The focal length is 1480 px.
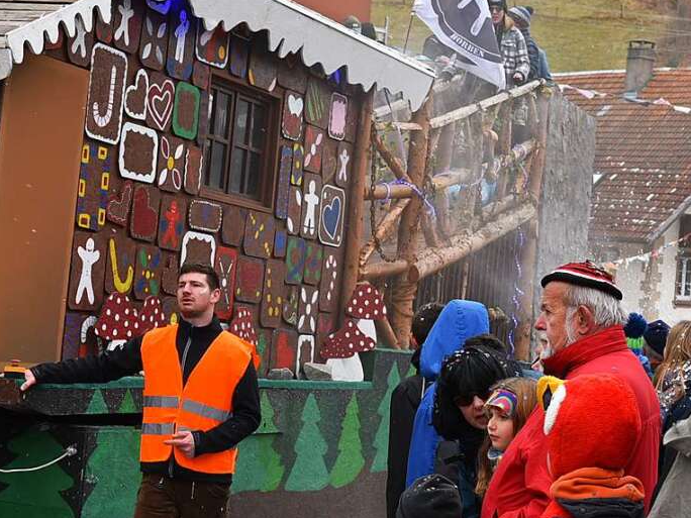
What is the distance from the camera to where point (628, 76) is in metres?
42.4

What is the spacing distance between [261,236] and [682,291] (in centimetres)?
3461

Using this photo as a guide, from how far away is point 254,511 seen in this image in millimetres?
8402

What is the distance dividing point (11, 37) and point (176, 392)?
5.83 ft

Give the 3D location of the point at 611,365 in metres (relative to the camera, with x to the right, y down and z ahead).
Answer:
(0.71, 0.28, 3.97)

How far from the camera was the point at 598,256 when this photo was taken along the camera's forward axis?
3352 centimetres

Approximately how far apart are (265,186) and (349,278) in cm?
114

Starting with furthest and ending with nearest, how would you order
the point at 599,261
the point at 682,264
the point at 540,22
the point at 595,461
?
the point at 540,22, the point at 682,264, the point at 599,261, the point at 595,461

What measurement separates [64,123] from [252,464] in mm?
2239

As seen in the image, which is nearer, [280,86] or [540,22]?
[280,86]

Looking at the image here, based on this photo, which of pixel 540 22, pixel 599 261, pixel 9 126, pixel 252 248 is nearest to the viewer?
pixel 9 126

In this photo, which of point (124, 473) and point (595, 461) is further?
point (124, 473)

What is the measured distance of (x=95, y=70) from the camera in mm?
7506

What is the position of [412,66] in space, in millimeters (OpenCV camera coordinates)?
(454, -1305, 10054)

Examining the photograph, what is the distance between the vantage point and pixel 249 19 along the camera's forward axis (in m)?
8.32

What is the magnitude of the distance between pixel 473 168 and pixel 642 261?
24896 millimetres

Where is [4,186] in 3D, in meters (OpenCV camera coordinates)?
(-1.65, -0.35, 7.17)

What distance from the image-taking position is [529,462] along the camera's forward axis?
3.99 metres

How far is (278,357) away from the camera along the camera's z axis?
30.4ft

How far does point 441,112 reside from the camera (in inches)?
524

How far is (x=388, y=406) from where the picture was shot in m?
9.93

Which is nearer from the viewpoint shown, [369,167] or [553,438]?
[553,438]

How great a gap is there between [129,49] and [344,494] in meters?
3.25
